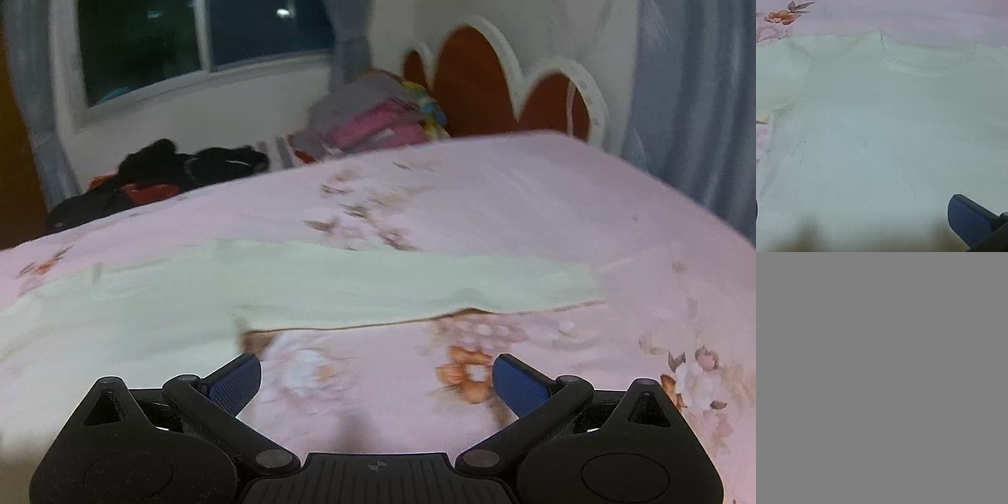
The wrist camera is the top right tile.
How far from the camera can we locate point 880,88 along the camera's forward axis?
1.108ft

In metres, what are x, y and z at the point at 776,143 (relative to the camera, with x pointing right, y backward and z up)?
(-0.103, -0.273, -0.017)

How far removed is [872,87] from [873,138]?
0.074 metres

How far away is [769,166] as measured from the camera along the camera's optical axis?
0.256 metres

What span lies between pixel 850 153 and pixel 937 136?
9.1 centimetres

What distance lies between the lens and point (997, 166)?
278mm

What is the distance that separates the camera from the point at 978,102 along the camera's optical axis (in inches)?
13.28

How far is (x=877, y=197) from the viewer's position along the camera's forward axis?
24.6cm

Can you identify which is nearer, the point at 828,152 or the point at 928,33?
the point at 828,152

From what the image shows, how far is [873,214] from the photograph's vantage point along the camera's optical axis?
0.235 meters

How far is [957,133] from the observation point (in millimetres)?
302

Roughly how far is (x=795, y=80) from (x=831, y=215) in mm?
176

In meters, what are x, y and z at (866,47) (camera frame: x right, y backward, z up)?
(-0.020, -0.391, 0.107)

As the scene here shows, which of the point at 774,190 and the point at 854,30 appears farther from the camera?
the point at 854,30

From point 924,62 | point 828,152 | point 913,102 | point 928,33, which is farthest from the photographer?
point 928,33

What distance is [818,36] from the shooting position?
39.7 centimetres

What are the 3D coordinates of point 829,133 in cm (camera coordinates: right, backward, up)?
(-5.2, -28.8, -0.7)

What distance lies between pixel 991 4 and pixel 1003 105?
30.7cm

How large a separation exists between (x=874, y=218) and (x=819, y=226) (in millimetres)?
46

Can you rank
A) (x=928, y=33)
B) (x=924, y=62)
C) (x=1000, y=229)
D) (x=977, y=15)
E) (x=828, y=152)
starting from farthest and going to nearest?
(x=977, y=15) > (x=928, y=33) > (x=924, y=62) > (x=828, y=152) > (x=1000, y=229)

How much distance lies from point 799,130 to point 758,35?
201 millimetres

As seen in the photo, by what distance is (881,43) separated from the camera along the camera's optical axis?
40.1 centimetres

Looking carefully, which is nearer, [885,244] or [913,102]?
[885,244]
